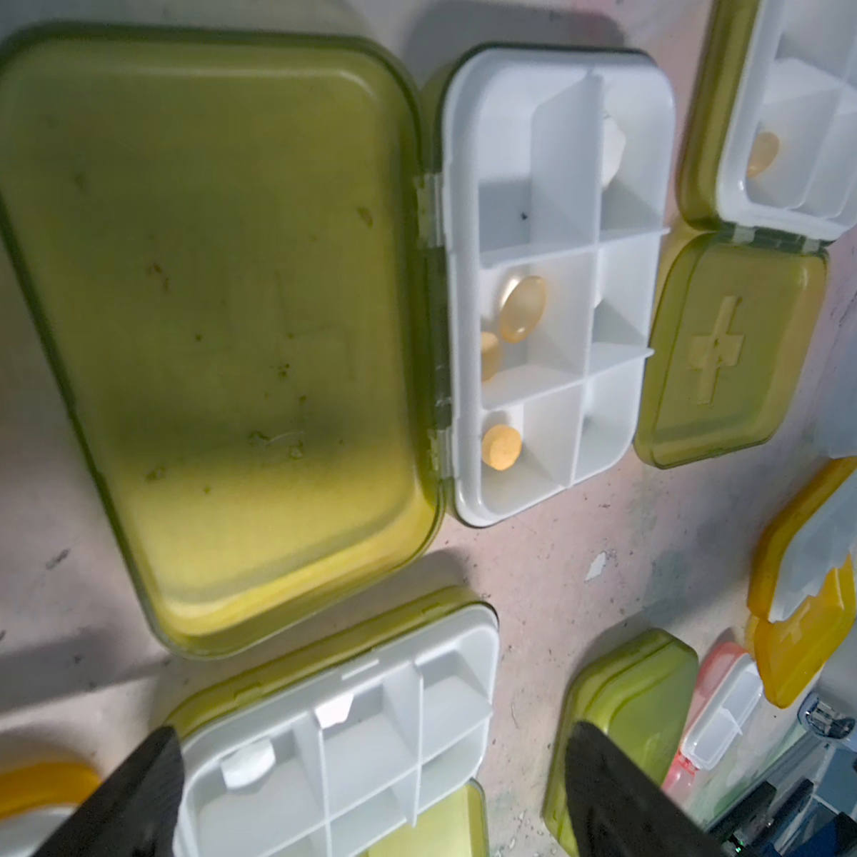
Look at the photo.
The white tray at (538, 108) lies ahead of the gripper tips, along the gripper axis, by 5.2 cm.
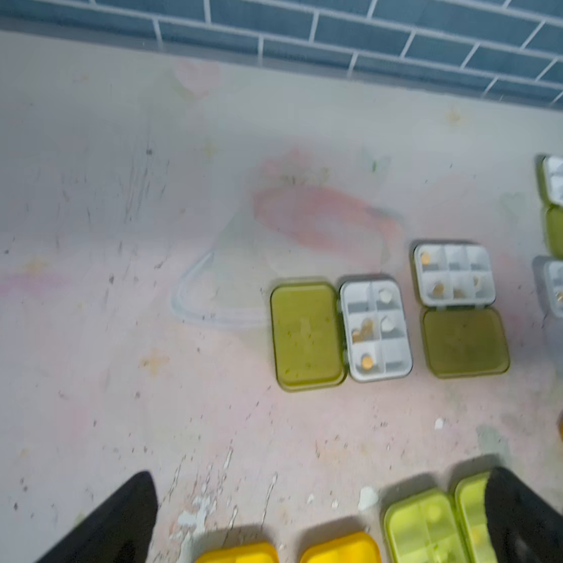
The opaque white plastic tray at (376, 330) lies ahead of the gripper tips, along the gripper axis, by 22.0 cm.
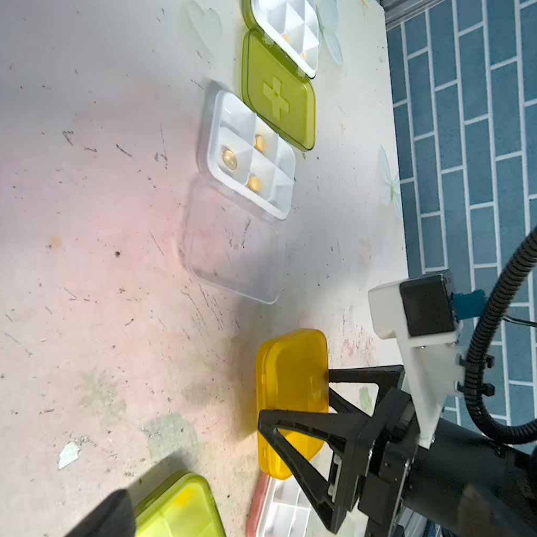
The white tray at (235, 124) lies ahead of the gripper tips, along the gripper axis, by 23.7 cm.
